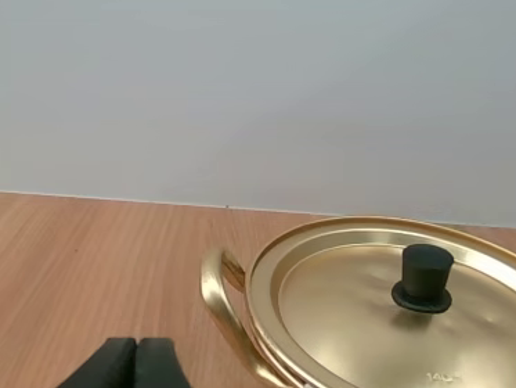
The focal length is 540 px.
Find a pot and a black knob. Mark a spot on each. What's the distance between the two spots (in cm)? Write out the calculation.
Pot: pixel (426, 359), depth ≈ 22.9 cm
Black knob: pixel (419, 293), depth ≈ 25.3 cm
Difference across the image ≈ 2.6 cm
Depth difference = 25.3 − 22.9 = 2.4 cm
Distance = √(difference across the image² + depth difference²) = √(2.6² + 2.4²) = 3.5 cm
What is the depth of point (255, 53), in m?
0.435
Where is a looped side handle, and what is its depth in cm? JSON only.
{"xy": [220, 268], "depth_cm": 26.0}
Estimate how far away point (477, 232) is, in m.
0.482
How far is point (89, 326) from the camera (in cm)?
35.0
